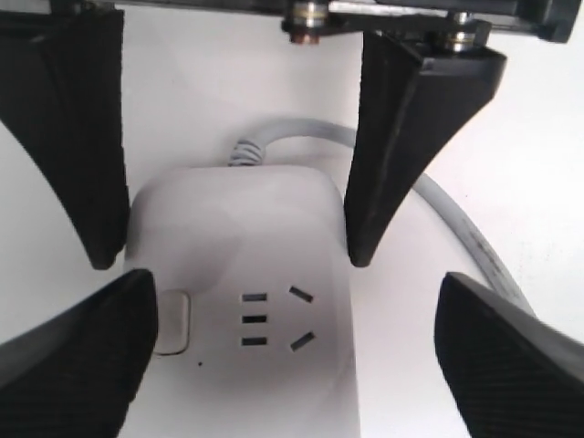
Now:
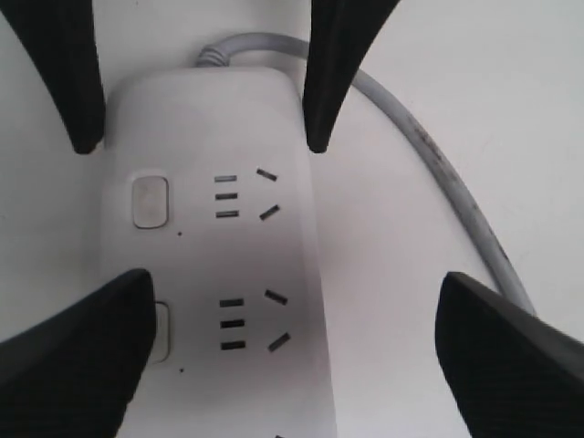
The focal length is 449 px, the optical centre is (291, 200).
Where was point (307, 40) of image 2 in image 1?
[350, 126]
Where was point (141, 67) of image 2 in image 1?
[173, 153]
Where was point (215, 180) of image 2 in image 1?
[243, 299]
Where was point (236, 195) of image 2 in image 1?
[266, 319]
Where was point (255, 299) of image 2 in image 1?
out of view
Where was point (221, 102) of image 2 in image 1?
[253, 208]
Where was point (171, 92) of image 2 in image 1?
[200, 195]
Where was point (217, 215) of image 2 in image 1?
[243, 343]
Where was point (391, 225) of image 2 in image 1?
hidden
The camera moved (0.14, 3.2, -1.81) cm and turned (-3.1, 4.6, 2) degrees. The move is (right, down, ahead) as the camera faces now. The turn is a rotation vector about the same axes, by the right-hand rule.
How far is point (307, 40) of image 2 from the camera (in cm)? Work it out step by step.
In image 1: (350, 126)
Lens distortion: small
Corrected for the turn = (350, 126) rotated by (3.1, -4.6, -2) degrees = (311, 100)
Shift in y = 100 - 40 = 60 px
Pixels from centre = 100 - 200 = -100 px
Depth = (focal length × move down - pixels from centre × move ahead) / shift = (449 × 3.2 - (-100) × (-1.81)) / 60 = (1436.8 - 181) / 60 = 1255.8 / 60 = 20.9 cm
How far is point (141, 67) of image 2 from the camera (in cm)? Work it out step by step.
In image 1: (173, 153)
Lens distortion: small
Corrected for the turn = (173, 153) rotated by (3.1, -4.6, -2) degrees = (130, 132)
Shift in y = 132 - 67 = 65 px
Pixels from centre = 132 - 200 = -68 px
Depth = (focal length × move down - pixels from centre × move ahead) / shift = (449 × 3.2 - (-68) × (-1.81)) / 65 = (1436.8 - 123.08) / 65 = 1313.72 / 65 = 20.2 cm
